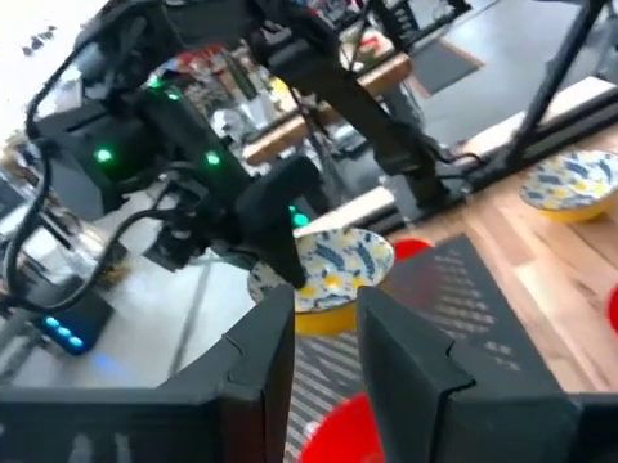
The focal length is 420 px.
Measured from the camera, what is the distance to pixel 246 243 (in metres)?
0.35

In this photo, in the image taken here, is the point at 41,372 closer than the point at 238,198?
No

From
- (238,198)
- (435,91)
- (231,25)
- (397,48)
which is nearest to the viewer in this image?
(238,198)

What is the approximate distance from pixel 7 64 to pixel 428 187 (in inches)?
182.38

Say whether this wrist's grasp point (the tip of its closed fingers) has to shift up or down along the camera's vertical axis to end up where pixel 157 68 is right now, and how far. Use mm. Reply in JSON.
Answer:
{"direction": "up", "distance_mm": 153}

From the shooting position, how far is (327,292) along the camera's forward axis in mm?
374

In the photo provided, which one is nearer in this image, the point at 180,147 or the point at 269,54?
the point at 180,147

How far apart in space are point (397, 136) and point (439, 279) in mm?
313

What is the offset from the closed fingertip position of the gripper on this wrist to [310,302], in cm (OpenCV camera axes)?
(-0.5, 4.2, 25.4)

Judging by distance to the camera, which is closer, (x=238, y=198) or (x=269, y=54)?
(x=238, y=198)

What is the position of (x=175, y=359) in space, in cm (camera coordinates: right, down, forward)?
(-80.8, 77.7, 248.6)

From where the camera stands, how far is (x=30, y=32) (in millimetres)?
3853

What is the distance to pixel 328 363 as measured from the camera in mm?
400

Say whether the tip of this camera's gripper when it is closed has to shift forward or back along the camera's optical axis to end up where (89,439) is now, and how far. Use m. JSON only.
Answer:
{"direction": "back", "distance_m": 0.075}

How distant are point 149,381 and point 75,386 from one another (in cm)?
89.6

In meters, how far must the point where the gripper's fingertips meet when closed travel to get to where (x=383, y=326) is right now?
0.03

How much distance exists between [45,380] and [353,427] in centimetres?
382.1

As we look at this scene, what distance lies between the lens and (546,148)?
27.70 inches

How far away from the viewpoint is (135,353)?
2.83m

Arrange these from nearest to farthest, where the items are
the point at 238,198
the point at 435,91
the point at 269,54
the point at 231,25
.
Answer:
the point at 238,198 < the point at 231,25 < the point at 269,54 < the point at 435,91

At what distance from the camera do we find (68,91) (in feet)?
1.05

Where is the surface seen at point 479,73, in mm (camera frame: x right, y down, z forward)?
(1291, -1195, 3203)

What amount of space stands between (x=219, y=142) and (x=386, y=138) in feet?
1.20

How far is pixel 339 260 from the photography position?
39.2cm

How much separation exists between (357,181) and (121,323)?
2.20 m

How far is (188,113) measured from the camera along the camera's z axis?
331 mm

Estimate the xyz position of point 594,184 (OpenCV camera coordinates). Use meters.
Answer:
(0.390, -0.064, 0.581)
